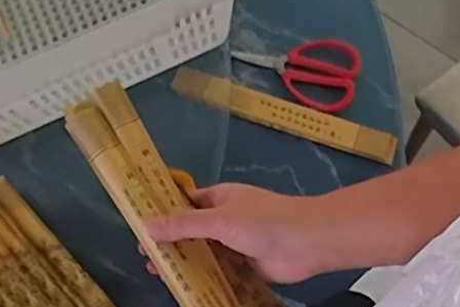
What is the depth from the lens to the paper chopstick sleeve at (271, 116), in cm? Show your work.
Edge pixels: (174, 78), (395, 153)
Actual span across the line of sight ≈ 27.4 cm
Span in pixels = sqrt((395 - 174)^2 + (153 - 78)^2) = 233 px
Focal length ≈ 610 px
Depth = focal length * actual span / span in pixels = 610 * 27.4 / 233 = 71.7 cm
